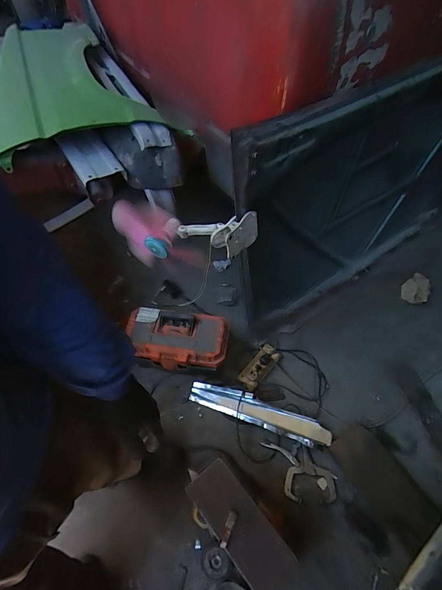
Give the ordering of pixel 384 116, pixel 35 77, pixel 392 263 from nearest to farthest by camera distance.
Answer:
pixel 384 116 < pixel 35 77 < pixel 392 263

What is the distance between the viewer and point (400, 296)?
60.90 inches

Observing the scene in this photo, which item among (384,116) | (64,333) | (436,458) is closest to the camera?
(64,333)

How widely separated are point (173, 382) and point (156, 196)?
70.0 centimetres

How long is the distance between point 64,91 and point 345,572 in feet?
5.82

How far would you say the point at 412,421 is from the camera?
1.22 m

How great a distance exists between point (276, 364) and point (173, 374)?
41.6 centimetres

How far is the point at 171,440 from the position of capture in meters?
1.22

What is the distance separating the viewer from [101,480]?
67.3 cm

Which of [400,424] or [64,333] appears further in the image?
[400,424]

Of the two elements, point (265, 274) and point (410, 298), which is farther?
point (410, 298)

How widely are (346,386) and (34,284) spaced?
1243 millimetres

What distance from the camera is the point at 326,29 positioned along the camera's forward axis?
83.8cm

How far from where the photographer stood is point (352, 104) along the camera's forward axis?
95.6cm

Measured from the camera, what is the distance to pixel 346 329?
4.833ft

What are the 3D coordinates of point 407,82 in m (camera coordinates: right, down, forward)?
(0.593, -0.677, 1.061)

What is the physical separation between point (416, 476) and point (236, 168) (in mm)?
1168

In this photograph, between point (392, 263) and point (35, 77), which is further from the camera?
point (392, 263)

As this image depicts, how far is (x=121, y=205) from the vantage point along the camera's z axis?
88.0cm

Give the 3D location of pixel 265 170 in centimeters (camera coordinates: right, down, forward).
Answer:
(12.3, -34.1, 91.2)

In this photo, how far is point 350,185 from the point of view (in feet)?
3.96

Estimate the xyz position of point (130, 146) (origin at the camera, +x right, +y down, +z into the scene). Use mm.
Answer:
(-297, -485, 1091)

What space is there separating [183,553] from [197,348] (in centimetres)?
62.6
